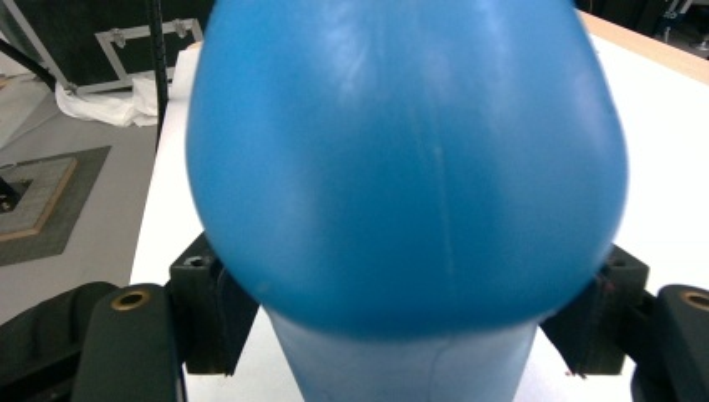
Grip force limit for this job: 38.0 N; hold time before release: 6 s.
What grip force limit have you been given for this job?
The grip force limit is 38.0 N.
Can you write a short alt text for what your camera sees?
A smooth, rounded blue object with a paler lower part sits between black gripper fingers above a white tabletop.
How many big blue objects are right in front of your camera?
Just one
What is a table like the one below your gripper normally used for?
Putting things on or working at
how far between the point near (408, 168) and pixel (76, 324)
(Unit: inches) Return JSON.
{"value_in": 14.9}
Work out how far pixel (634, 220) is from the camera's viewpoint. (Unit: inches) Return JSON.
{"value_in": 9.0}
